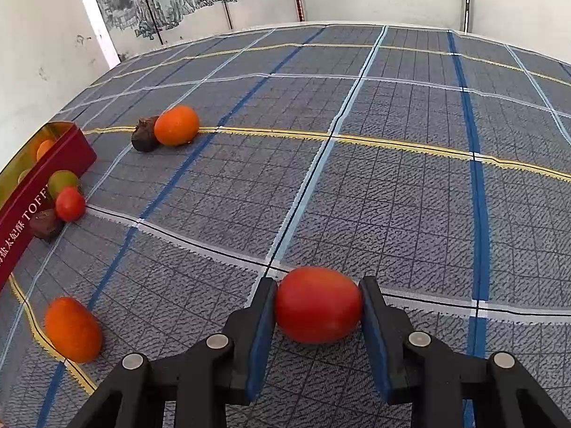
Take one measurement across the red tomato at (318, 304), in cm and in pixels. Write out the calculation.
True size: about 2.9 cm
Opposite edges: (318, 266), (318, 343)
Apparent size = 343 - 266 = 77 px
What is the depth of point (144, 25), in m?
1.124
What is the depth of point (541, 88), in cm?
24.1
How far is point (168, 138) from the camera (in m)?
0.213
